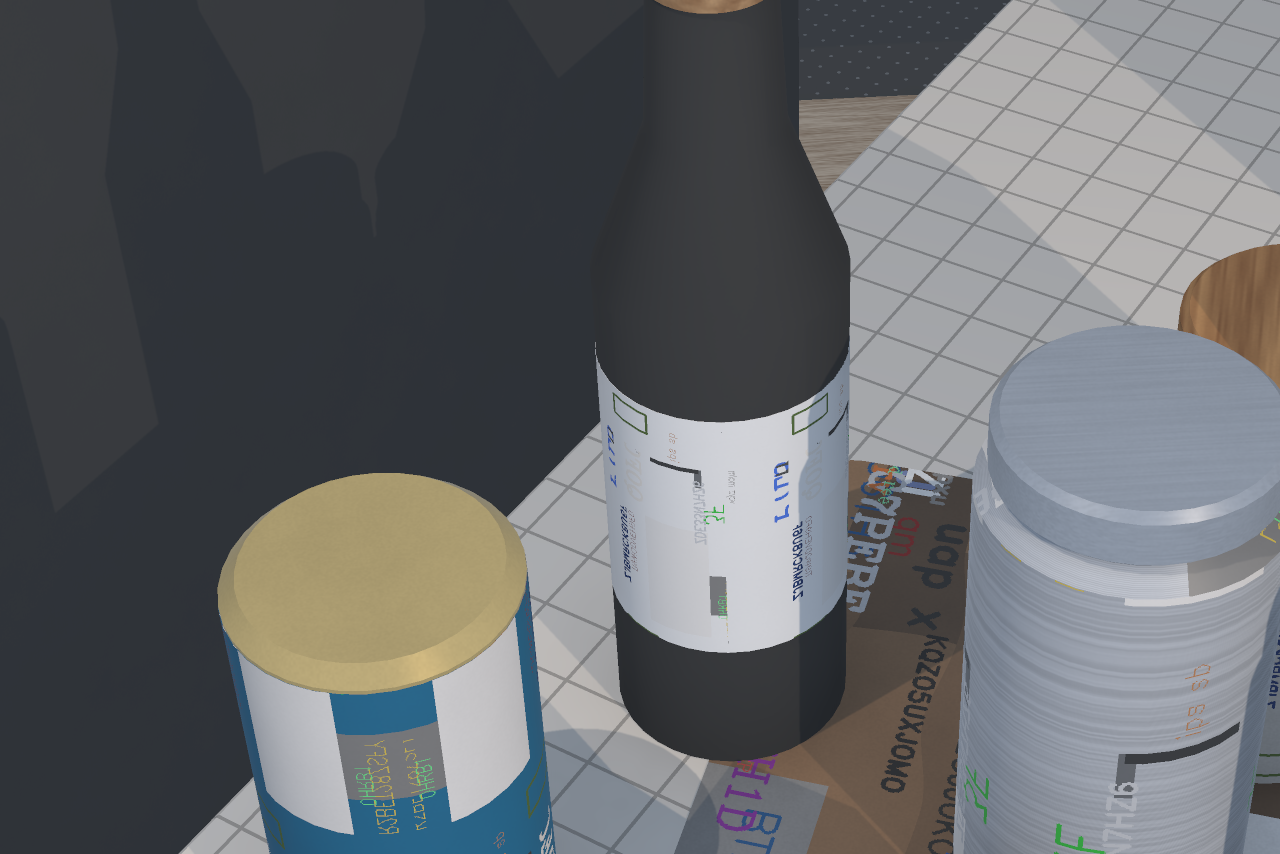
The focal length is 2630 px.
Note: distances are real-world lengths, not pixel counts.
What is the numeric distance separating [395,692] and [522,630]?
0.04 meters

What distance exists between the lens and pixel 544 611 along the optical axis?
716 millimetres

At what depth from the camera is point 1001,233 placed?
2.741 feet

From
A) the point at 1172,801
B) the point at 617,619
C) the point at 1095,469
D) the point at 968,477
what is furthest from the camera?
the point at 968,477

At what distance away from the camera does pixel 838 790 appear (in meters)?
0.66

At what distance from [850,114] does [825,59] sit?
98 mm

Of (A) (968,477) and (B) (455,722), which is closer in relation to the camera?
(B) (455,722)

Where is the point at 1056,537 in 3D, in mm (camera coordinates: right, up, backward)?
(85, -22, -533)

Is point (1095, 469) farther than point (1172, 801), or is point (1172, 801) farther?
point (1172, 801)

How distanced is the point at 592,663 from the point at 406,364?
43.5cm

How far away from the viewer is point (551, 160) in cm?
116.3

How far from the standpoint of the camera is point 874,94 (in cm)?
230.1

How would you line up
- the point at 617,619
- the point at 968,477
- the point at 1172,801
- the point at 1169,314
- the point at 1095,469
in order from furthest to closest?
the point at 1169,314 → the point at 968,477 → the point at 617,619 → the point at 1172,801 → the point at 1095,469

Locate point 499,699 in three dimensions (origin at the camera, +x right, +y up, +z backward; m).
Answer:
(-0.030, -0.058, -0.555)

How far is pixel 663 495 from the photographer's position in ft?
2.02

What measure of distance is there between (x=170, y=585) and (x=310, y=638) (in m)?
0.50

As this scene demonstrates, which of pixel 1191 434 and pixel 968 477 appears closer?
pixel 1191 434

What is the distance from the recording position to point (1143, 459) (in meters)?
0.53

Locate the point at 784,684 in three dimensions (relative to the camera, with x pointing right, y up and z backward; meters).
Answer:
(0.036, -0.065, -0.658)

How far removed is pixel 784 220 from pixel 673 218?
0.97 inches

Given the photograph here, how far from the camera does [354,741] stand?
54.5cm

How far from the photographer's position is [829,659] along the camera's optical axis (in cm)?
66.6

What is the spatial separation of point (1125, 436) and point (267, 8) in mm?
500
